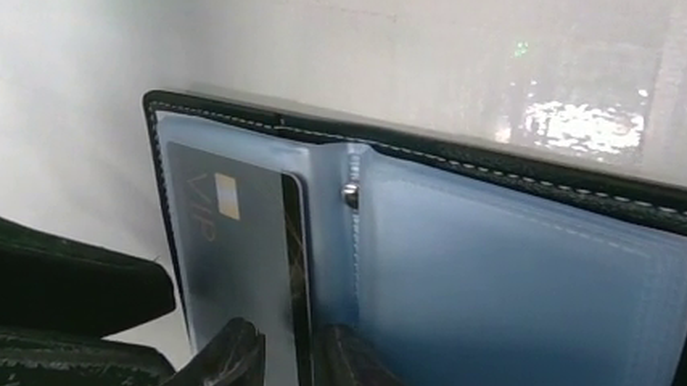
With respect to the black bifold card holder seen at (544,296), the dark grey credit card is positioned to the left in the frame.
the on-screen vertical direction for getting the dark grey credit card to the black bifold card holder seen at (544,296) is down
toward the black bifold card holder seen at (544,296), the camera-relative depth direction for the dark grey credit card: closer
